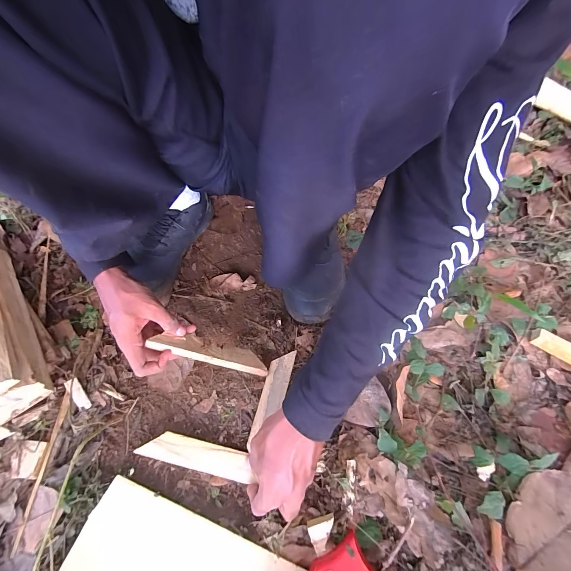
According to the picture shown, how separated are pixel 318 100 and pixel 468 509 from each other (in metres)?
0.465

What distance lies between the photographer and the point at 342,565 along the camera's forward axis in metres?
0.292

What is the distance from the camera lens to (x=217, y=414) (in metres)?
0.394

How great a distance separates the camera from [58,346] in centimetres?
41.2

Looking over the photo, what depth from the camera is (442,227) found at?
233 millimetres

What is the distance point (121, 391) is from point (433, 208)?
1.485 feet

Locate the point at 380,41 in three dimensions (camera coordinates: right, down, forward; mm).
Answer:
(33, -86, 97)

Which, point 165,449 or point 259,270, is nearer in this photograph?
point 165,449

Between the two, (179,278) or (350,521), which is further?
(179,278)

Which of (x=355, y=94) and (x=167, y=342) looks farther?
(x=167, y=342)

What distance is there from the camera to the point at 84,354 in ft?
1.362

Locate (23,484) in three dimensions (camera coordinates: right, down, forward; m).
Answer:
(-0.312, 0.237, 0.330)

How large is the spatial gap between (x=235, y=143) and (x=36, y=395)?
0.399 m

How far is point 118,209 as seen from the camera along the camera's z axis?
0.284 meters

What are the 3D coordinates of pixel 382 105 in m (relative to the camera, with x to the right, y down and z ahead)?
(0.040, -0.075, 0.116)

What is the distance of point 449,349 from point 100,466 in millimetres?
503

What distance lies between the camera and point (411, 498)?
0.320m

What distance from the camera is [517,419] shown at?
1.291 ft

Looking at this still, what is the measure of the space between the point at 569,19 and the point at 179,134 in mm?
286

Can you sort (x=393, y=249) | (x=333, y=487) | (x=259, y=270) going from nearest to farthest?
1. (x=393, y=249)
2. (x=333, y=487)
3. (x=259, y=270)

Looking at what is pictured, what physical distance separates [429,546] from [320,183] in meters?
0.379

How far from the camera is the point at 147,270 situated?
1.481 feet

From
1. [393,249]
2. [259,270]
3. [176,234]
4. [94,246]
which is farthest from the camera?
[259,270]
